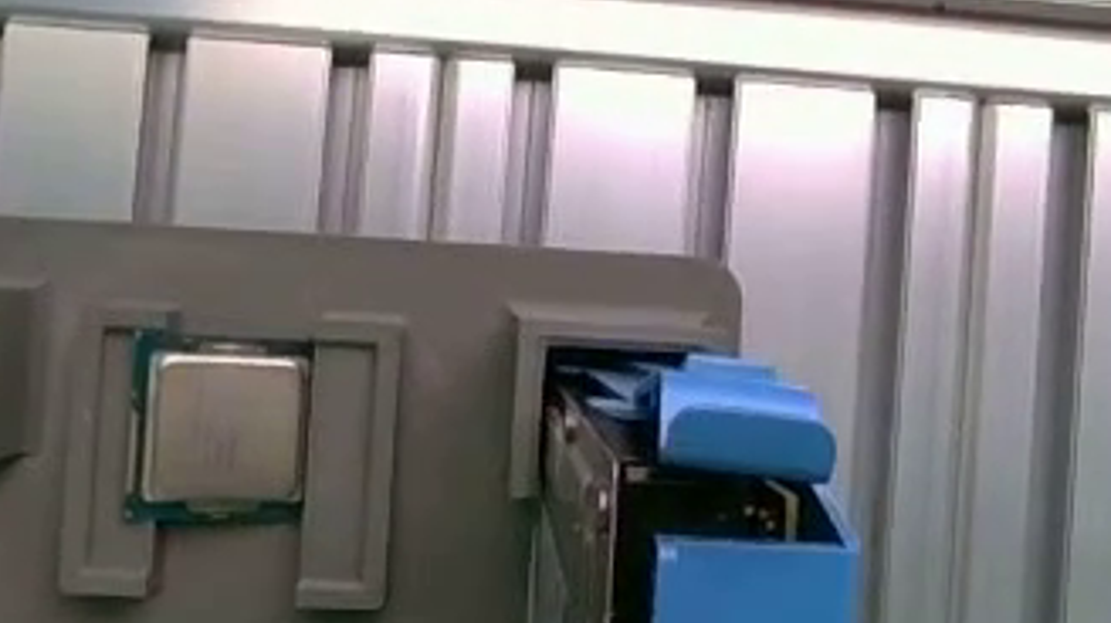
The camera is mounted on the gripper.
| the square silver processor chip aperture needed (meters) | 0.031 |
